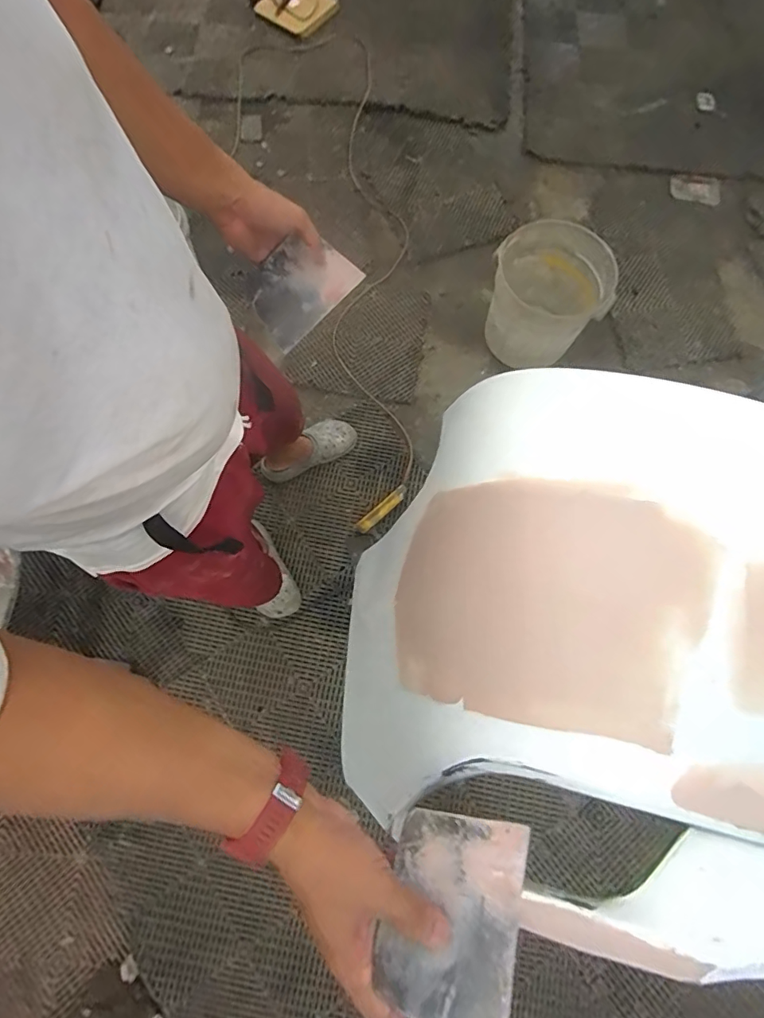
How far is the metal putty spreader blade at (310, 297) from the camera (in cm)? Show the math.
Edge pixels: (250, 336), (337, 251)
True size ≈ 16.0 cm
Apparent size = sqrt((337 - 250)^2 + (336 - 251)^2) = 122 px
Focal length ≈ 510 px
Depth = focal length * true size / apparent size = 510 * 16.0 / 122 = 66.9 cm
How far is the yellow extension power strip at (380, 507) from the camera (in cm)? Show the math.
Edge pixels: (357, 532), (405, 490)
True size ≈ 18.1 cm
Apparent size = sqrt((405 - 357)^2 + (532 - 490)^2) = 64 px
Depth = focal length * true size / apparent size = 510 * 18.1 / 64 = 144.2 cm
